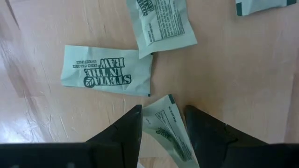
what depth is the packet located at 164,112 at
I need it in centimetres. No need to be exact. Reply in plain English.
Relative to the camera, the packet located at 164,112 sits at a depth of 11 centimetres.

